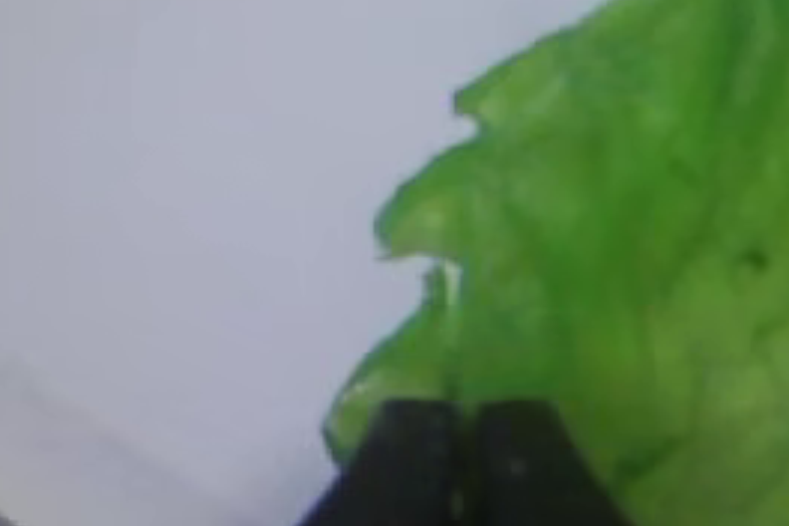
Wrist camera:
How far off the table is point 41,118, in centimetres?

about 0 cm

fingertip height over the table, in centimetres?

about 10 cm

